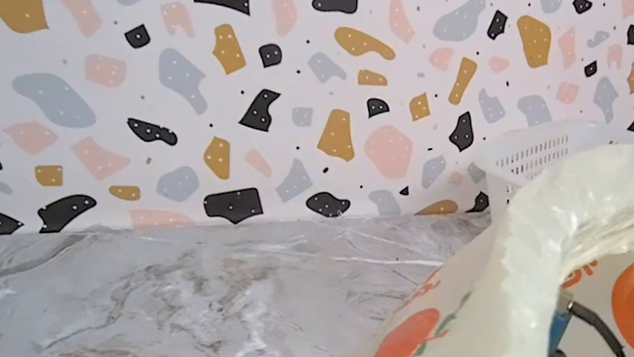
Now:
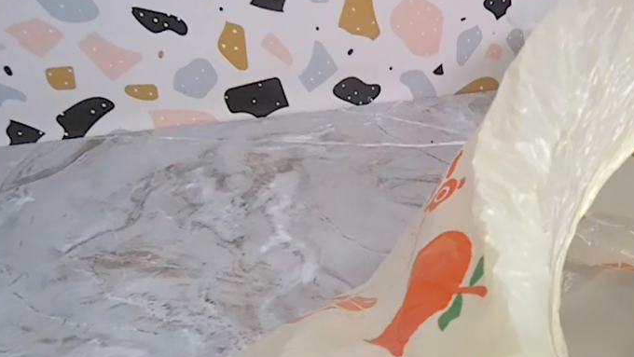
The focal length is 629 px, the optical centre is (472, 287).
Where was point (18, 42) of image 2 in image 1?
[13, 141]
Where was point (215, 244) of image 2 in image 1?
[193, 347]
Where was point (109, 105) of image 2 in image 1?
[91, 203]
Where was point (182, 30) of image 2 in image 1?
[172, 140]
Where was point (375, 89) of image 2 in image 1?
[345, 203]
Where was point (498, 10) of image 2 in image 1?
[462, 144]
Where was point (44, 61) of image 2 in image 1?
[35, 159]
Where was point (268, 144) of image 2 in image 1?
[244, 251]
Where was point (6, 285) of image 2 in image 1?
out of view
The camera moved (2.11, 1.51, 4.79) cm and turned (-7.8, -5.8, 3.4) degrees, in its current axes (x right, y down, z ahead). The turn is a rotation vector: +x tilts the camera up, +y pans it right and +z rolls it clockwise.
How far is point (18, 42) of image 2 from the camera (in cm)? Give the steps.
Same point in image 1: (13, 141)
Lens distortion: small, but non-square pixels can throw off triangulation
Depth by eye ≈ 51.3 cm
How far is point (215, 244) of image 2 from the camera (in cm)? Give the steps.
Same point in image 1: (193, 347)
Lens distortion: small
Without the rotation = (193, 347) rotated by (7.8, 5.8, -3.4) degrees = (269, 274)
Shift in x = 269 - 215 = 54 px
Pixels from centre = 269 - 472 = -203 px
Depth = (focal length × move right - pixels from centre × move ahead) / shift = (629 × 2.11 - (-203) × 4.79) / 54 = (1327.19 - (-972.37)) / 54 = 2299.56 / 54 = 42.6 cm
